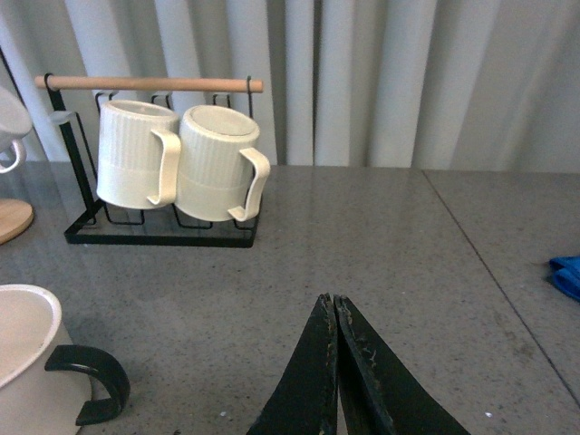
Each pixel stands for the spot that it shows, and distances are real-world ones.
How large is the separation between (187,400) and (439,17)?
60.1 centimetres

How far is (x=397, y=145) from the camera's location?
0.637 meters

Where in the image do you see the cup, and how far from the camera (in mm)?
(32, 362), 188 mm

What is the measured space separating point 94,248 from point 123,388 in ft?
0.838

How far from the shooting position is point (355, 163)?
674mm

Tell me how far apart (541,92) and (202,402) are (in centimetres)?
71.2

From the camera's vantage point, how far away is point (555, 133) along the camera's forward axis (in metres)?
0.657

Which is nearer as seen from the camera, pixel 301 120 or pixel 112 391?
pixel 112 391

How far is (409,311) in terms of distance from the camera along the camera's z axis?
34.5cm

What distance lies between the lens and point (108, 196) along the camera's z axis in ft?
1.237

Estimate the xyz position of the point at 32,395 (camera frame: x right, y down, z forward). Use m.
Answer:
(-0.142, 0.095, 0.196)

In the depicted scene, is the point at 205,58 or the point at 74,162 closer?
the point at 74,162

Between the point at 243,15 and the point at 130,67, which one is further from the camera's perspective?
the point at 130,67

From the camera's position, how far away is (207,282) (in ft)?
1.242

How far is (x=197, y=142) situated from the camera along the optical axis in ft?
1.103

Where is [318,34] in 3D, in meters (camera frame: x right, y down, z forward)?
(0.043, -0.285, 0.547)

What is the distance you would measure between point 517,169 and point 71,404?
78.4cm

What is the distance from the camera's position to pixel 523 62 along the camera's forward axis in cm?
59.1
